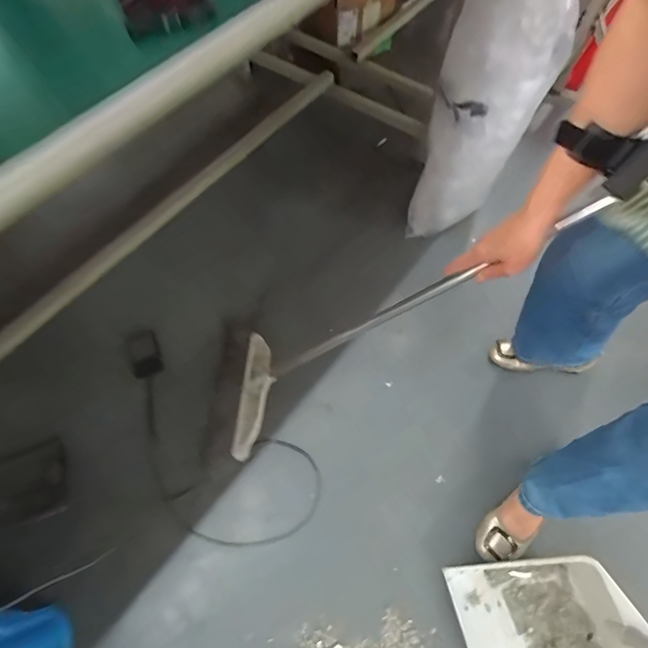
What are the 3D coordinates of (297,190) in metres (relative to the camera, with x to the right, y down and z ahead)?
(-0.084, -0.419, 1.257)

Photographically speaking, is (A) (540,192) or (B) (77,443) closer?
(A) (540,192)

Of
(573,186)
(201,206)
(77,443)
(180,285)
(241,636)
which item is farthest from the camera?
(180,285)

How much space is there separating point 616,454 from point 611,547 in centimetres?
102.2

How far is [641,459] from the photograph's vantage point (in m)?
0.543

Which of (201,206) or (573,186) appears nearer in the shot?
(573,186)

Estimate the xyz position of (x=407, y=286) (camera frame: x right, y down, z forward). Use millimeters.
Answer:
(236, -106, 1135)

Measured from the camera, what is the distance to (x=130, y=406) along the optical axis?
3.178 feet

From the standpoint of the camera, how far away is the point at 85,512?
2.613 ft

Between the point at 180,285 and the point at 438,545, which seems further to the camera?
the point at 180,285

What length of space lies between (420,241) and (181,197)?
680 millimetres

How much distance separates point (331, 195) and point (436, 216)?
37.0 centimetres

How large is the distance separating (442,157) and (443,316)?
0.392 metres

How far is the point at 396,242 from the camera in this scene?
115.5 cm

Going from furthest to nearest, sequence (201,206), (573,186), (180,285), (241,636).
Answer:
(180,285) → (201,206) → (241,636) → (573,186)

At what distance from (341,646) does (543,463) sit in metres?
0.517

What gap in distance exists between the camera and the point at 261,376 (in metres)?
0.909

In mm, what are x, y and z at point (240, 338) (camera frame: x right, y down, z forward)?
(-208, 37, 992)

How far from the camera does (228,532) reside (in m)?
0.853

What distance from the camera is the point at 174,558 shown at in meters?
0.846

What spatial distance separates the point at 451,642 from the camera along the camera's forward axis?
75.7 cm

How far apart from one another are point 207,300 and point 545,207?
1072mm

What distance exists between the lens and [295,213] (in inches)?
50.13
